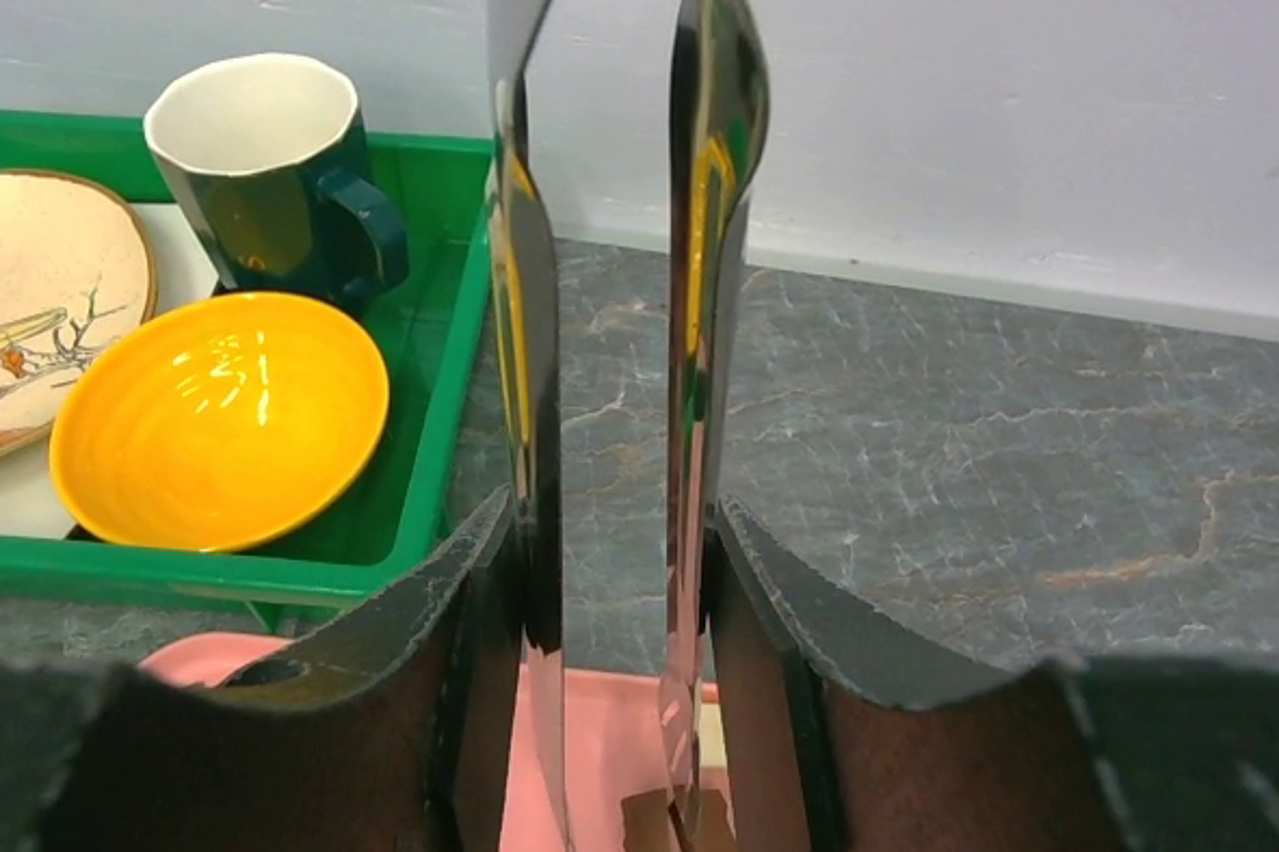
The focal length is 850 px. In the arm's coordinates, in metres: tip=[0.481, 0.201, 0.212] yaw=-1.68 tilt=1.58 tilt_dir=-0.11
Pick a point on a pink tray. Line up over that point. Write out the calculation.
Pink tray: pixel (615, 738)
Spot straight below the gripper: (604, 807)
Error right in the image: about 0.004 m
Error up in the image: about 0.023 m
Image right, in the arm's axes = (cos(yaw), sin(yaw)) = (cos(-1.68), sin(-1.68)) = (-0.109, -0.994)
Image up, in the arm's axes = (-sin(yaw), cos(yaw)) = (0.994, -0.109)
Move = error right * image right + error up * image up = 0.004 * (-0.109, -0.994) + 0.023 * (0.994, -0.109) = (0.022, -0.006) m
Target = tip + move = (0.481, 0.201) + (0.022, -0.006) = (0.503, 0.195) m
Distance to move = sqrt(0.022^2 + (-0.006)^2) = 0.023 m
Lined up before moving (within 0.02 m)? 0.023 >= 0.02, so no
